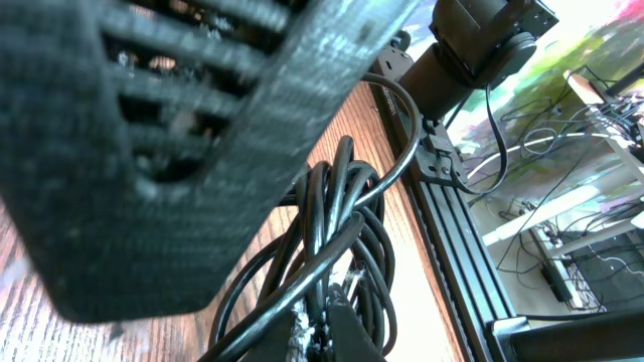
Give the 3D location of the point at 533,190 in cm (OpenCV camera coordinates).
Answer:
(114.4, 4.8, 176.1)

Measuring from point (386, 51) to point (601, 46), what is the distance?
123.3 centimetres

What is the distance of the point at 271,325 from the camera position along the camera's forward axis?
67 millimetres

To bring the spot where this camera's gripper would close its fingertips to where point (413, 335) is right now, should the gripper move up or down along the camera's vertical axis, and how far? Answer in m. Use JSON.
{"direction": "down", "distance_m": 0.078}

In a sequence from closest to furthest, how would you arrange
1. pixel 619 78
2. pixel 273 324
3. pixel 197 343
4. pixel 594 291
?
pixel 273 324 → pixel 197 343 → pixel 619 78 → pixel 594 291

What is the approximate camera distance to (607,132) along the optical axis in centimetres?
106.0

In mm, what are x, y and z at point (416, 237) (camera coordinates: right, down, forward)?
(83, 50, 292)

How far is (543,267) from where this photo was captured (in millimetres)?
1943

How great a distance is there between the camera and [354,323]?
0.222 feet

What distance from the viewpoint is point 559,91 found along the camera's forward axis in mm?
1270

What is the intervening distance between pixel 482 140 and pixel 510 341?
1.324 m

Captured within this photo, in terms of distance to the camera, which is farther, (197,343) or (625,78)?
(625,78)

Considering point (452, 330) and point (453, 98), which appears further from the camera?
point (453, 98)

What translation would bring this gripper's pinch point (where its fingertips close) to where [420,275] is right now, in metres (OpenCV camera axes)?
(0.082, 0.044, 0.176)

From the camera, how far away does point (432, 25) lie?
0.292 metres

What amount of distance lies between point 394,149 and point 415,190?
0.172 ft

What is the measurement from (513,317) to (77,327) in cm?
29.1

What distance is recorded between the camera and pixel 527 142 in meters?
1.303

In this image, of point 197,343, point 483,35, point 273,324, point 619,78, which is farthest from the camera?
point 619,78

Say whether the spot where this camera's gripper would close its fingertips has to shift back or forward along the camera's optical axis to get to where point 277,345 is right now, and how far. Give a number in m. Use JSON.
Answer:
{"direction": "back", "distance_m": 0.036}

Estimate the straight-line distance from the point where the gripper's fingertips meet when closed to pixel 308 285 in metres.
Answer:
0.020

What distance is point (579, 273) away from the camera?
6.668 ft

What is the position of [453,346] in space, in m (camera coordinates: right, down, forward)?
(0.100, 0.126, 0.249)

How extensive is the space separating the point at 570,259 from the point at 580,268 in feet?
0.302

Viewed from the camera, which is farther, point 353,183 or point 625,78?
point 625,78

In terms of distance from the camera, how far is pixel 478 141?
4.635 feet

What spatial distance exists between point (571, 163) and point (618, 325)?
150.3 centimetres
